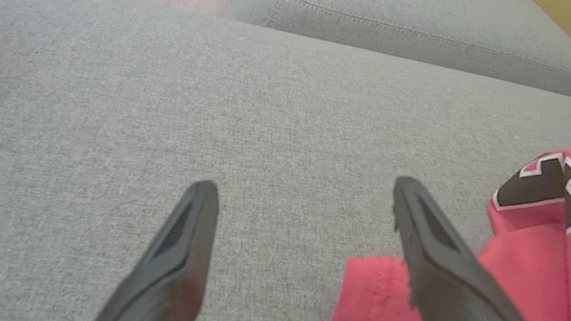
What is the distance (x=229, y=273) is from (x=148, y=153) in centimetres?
8.0

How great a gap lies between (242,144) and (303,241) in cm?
7.2

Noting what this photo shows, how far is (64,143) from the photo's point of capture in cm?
22.8

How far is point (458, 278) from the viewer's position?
0.247ft

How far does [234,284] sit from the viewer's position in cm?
19.2

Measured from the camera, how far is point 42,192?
20.4 cm

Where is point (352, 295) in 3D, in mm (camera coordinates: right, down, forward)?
(27, 55, 184)

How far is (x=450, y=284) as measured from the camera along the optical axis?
76mm

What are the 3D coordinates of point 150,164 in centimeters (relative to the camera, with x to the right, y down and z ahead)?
(-6.7, 0.2, 23.0)

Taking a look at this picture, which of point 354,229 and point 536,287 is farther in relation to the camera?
point 354,229

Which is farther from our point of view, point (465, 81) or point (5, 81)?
point (465, 81)

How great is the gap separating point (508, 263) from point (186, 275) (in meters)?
0.17

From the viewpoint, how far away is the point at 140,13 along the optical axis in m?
0.36

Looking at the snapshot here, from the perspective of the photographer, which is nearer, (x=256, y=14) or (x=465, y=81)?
(x=465, y=81)

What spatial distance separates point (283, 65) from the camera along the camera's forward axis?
1.144 ft

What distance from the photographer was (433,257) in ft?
0.26

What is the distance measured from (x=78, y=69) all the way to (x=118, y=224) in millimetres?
127

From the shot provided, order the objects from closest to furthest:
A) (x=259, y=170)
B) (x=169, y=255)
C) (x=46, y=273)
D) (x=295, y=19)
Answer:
(x=169, y=255) → (x=46, y=273) → (x=259, y=170) → (x=295, y=19)

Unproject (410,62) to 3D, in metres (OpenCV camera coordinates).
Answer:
(0.117, -0.092, 0.419)

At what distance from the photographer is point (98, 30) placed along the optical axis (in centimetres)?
32.4

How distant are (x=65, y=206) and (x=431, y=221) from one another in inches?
6.58

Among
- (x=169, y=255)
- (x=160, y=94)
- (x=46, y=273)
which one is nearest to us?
(x=169, y=255)

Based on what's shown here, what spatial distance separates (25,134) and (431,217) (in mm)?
210
